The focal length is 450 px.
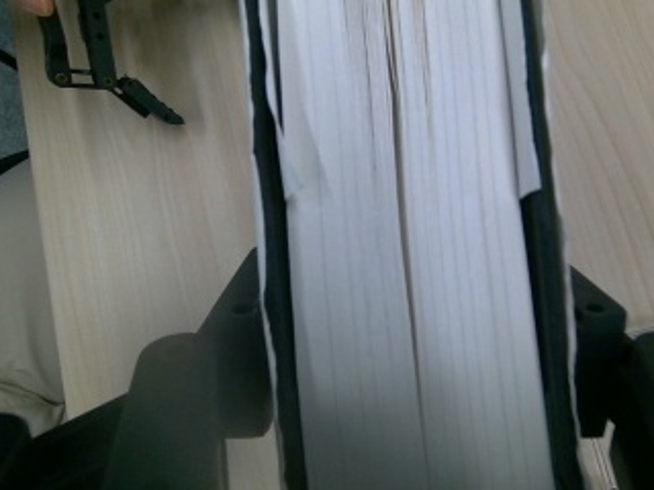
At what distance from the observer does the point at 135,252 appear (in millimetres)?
290

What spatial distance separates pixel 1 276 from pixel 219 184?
0.713ft

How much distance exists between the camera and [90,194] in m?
0.299

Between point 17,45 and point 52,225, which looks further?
point 17,45

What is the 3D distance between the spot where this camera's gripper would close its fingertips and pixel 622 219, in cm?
22.3

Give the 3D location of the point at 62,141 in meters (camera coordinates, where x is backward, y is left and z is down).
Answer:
(-0.308, 0.176, -0.069)

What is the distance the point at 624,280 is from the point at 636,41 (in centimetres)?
15.8

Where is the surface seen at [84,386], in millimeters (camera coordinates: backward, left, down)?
(-279, 147, 86)

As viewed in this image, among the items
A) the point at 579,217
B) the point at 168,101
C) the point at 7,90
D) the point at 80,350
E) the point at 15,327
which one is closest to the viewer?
the point at 579,217

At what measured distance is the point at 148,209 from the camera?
0.963ft

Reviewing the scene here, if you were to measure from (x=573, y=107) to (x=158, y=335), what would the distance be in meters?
0.298

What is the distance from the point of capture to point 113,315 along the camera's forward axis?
28.5 cm

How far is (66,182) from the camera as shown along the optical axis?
303 millimetres

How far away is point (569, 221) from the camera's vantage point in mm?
263

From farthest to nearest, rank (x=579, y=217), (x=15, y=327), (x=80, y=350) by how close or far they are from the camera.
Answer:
(x=15, y=327), (x=80, y=350), (x=579, y=217)

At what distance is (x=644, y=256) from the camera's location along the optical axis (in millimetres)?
255

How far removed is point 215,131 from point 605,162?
0.823 feet

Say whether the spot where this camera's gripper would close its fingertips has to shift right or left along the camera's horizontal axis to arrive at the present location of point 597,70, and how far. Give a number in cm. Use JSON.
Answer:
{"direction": "right", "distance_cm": 15.9}

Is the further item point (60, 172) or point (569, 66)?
point (60, 172)

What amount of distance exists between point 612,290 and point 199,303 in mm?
251

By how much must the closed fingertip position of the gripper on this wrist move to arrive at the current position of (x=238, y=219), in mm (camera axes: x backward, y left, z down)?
(-174, 72, -23)

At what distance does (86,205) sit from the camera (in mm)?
299

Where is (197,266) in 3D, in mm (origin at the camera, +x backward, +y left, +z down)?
(-284, 80, 13)

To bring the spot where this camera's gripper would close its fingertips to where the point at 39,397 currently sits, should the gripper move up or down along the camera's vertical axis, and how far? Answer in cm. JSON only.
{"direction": "down", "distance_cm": 12.1}

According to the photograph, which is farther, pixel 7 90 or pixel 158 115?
pixel 7 90

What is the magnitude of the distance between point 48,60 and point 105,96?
5.8 centimetres

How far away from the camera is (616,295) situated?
0.254m
